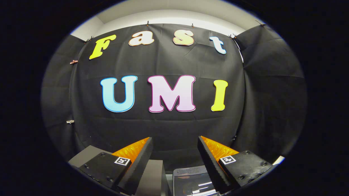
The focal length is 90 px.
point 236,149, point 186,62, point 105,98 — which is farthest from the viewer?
point 236,149

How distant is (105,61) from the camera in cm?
20.2

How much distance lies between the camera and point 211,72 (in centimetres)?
29.6

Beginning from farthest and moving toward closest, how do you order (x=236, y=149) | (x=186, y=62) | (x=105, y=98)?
1. (x=236, y=149)
2. (x=186, y=62)
3. (x=105, y=98)

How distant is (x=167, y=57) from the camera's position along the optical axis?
0.252 metres

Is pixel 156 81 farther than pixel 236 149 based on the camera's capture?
No

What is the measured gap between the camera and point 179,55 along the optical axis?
0.857ft

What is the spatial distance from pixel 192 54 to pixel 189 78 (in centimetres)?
10.5

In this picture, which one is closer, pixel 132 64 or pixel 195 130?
pixel 132 64

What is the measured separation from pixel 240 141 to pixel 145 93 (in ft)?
1.757

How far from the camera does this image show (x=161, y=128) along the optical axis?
0.884 ft

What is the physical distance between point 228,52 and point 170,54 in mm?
292

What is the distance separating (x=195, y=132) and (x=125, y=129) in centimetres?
24.3

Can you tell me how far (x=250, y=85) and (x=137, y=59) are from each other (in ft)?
1.624

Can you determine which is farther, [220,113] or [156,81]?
[220,113]

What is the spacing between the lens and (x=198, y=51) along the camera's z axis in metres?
0.279

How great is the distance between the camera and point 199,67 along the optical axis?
28.2cm

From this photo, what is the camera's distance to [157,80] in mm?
247

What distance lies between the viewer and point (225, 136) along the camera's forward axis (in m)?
0.344

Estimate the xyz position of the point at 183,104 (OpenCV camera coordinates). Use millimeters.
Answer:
(27, 21, 274)

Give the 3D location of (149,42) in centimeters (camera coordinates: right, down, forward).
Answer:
(-8.1, -21.3, 23.3)

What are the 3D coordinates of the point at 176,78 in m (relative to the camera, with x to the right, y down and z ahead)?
(0.004, -0.066, 0.262)

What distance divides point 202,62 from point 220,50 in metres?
0.147
